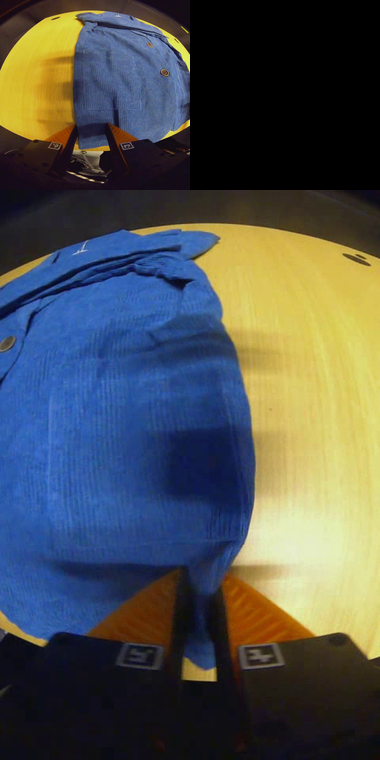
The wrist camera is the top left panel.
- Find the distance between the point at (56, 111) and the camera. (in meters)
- about 0.147 m
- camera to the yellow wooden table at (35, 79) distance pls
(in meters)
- about 0.156 m
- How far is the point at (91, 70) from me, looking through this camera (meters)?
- about 0.152 m
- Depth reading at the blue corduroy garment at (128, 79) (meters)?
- about 0.151 m
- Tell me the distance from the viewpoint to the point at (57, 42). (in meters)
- about 0.168 m
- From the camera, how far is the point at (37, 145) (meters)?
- about 0.060 m
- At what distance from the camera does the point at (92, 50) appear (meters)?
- about 0.158 m
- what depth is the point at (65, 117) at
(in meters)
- about 0.146 m
